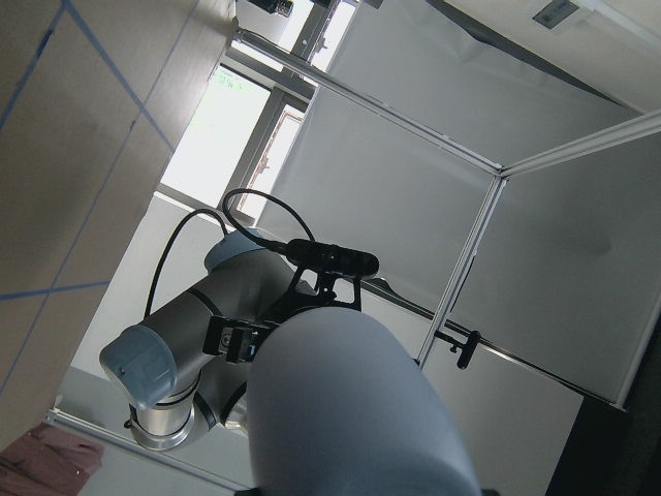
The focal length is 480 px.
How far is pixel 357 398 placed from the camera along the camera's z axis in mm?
131

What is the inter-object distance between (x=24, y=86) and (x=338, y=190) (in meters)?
2.25

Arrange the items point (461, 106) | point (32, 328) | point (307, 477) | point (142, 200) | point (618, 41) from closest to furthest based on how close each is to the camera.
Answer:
1. point (307, 477)
2. point (32, 328)
3. point (142, 200)
4. point (618, 41)
5. point (461, 106)

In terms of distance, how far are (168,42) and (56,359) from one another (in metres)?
0.78

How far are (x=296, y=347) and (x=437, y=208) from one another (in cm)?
275.7

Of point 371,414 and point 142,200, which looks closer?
point 371,414

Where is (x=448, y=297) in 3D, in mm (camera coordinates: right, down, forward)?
(352, 140, 1427)

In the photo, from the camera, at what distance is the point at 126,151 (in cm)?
97.0

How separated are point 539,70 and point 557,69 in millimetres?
117

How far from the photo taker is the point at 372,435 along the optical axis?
0.392 ft

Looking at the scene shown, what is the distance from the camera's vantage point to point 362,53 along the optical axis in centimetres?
283.7

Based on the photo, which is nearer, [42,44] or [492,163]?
[42,44]

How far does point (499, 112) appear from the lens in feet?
9.65

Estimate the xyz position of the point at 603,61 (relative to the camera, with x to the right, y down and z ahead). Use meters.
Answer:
(1.544, -1.066, 2.699)

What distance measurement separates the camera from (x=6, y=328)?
81.1cm

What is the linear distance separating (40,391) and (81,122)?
74.6 centimetres

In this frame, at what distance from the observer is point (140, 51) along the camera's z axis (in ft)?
2.69

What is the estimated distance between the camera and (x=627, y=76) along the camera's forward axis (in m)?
2.75

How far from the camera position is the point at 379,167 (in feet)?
9.15

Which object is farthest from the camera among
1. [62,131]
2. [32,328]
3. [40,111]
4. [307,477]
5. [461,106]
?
[461,106]

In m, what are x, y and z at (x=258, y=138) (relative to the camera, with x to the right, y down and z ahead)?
(-0.426, -0.658, 2.842)

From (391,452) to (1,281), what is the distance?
789 millimetres

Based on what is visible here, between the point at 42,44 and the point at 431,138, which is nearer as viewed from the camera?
the point at 42,44
